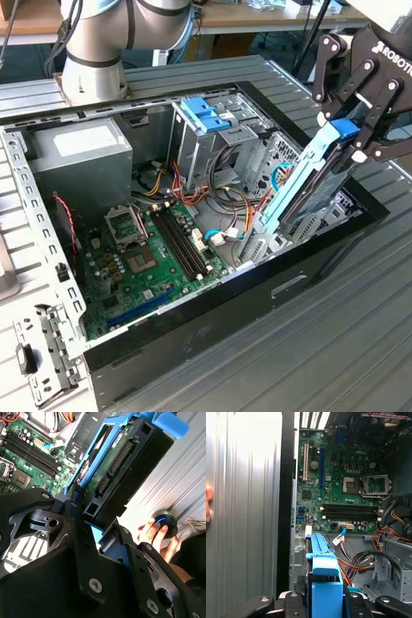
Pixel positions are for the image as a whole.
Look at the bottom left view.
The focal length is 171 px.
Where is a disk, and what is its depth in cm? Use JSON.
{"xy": [127, 468], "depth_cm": 10.6}
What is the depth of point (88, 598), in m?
0.060
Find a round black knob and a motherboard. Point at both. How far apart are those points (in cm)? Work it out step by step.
Round black knob: pixel (165, 523), depth ≈ 43.1 cm
Motherboard: pixel (25, 459), depth ≈ 39.8 cm
Difference in the image plane ≈ 38.0 cm
Depth difference = 43.1 − 39.8 = 3.3 cm
Distance = √(difference in the image plane² + depth difference²) = √(38.0² + 3.3²) = 38.1 cm
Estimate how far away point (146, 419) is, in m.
0.099
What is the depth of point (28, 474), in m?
0.418
